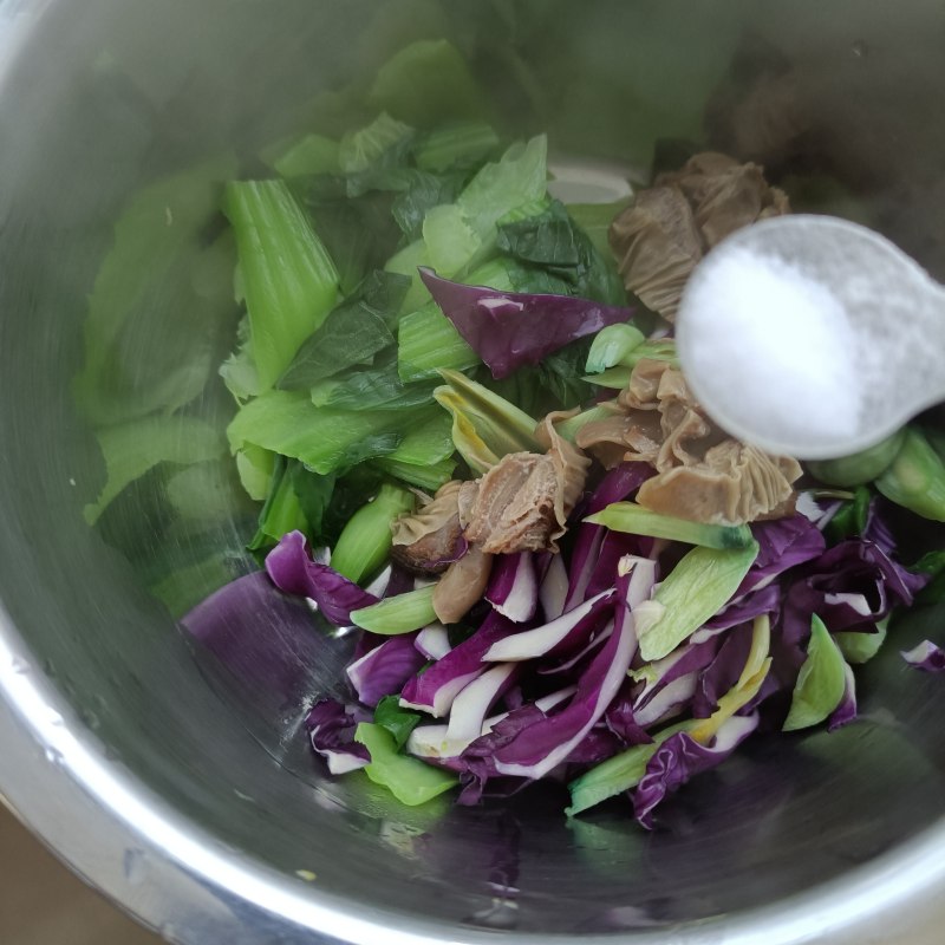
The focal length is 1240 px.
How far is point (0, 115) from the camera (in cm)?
24.7
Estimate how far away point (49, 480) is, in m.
0.262
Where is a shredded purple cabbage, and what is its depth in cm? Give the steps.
Location: (516, 321)
Edges: (434, 300), (627, 319)
Span in pixels = sqrt((627 - 434)^2 + (319 - 300)^2) = 194 px
Real span ≈ 4.5 cm
Distance from the camera = focal length * real span / span in pixels = 1240 * 4.5 / 194 = 28.8 cm
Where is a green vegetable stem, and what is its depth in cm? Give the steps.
Location: (370, 534)
Edges: (343, 574), (401, 488)
Span in pixels = sqrt((401 - 343)^2 + (574 - 488)^2) = 104 px
Real span ≈ 2.5 cm
Distance from the camera = focal length * real span / span in pixels = 1240 * 2.5 / 104 = 29.8 cm
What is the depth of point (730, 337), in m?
0.239
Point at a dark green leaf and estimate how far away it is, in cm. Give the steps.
Location: (562, 254)
Edges: (509, 222), (625, 297)
Span in pixels = sqrt((625 - 509)^2 + (297 - 222)^2) = 138 px
Real span ≈ 3.3 cm
Distance from the camera = focal length * real span / span in pixels = 1240 * 3.3 / 138 = 29.7 cm
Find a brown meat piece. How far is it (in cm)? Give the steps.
Location: (689, 454)
Edges: (613, 406), (788, 513)
Span in pixels = sqrt((788 - 613)^2 + (513 - 406)^2) = 205 px
Real span ≈ 4.4 cm
Distance from the camera = focal length * real span / span in pixels = 1240 * 4.4 / 205 = 26.6 cm
